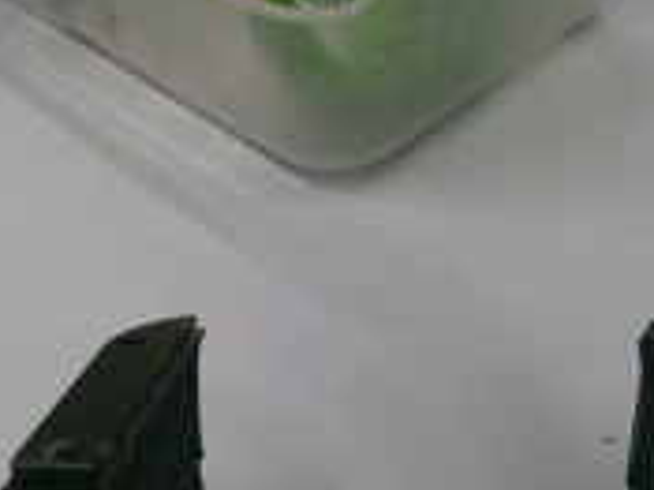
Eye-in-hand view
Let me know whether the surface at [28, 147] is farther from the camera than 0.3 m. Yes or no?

no

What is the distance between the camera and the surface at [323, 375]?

0.168 m

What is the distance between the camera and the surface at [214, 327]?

0.180 m

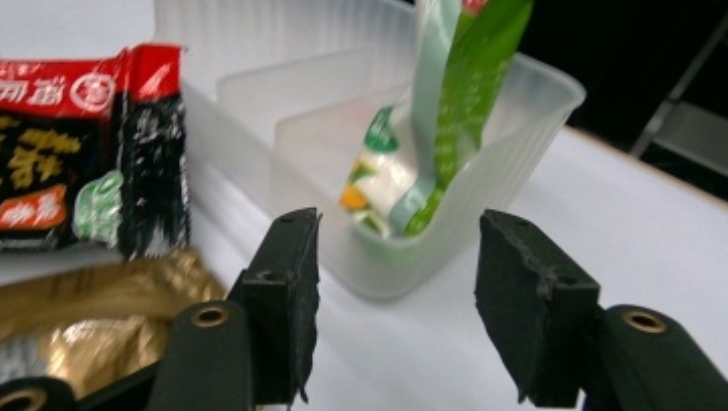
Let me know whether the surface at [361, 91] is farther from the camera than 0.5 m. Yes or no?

no

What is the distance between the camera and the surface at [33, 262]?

0.198 m

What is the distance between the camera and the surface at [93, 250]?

0.209 m

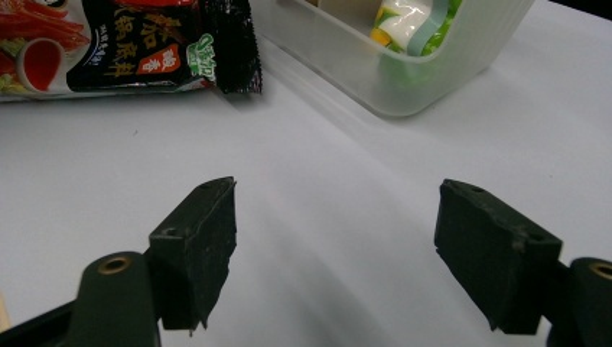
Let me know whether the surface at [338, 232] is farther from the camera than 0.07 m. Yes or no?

yes

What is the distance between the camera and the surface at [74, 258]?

0.149 m

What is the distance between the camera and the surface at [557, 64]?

0.263 m

